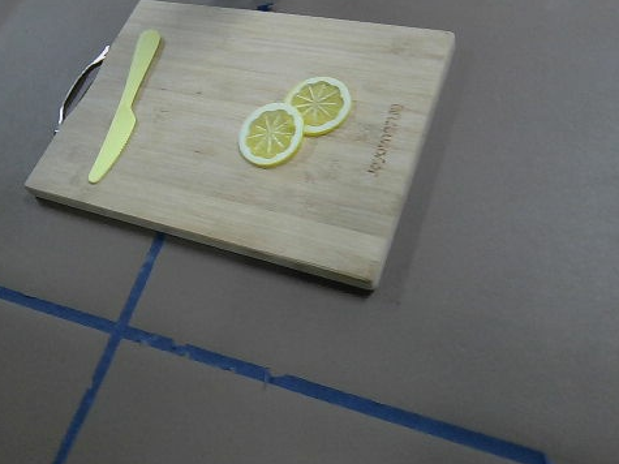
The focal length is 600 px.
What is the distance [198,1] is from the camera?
613mm

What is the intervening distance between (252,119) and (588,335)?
0.978ft

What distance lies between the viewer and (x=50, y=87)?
604 millimetres

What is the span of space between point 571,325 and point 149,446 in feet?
0.96

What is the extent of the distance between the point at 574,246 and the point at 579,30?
0.657ft

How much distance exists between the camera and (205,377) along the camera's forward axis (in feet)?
1.42

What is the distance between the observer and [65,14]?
2.143 ft

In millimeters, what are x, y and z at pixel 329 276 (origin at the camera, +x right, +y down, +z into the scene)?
(14, 33, 443)

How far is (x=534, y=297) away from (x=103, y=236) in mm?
340

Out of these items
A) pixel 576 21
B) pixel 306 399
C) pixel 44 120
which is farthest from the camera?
pixel 44 120

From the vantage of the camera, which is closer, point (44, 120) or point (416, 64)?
point (416, 64)

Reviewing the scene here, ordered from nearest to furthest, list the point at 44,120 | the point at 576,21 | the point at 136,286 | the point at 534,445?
the point at 534,445 → the point at 136,286 → the point at 576,21 → the point at 44,120

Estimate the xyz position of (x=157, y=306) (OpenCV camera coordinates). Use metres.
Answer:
(-0.118, 0.058, 0.465)

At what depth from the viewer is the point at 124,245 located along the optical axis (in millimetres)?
497

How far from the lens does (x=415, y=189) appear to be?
1.532ft

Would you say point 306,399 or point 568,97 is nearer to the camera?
point 306,399

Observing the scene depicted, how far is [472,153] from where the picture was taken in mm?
473

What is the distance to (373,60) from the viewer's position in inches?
20.24

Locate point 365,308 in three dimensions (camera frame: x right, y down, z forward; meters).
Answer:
(0.039, 0.054, 0.433)

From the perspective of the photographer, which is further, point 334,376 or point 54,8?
point 54,8

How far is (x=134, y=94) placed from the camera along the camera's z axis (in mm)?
549

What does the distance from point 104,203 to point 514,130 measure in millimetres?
337

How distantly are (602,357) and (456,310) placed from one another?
0.09 meters
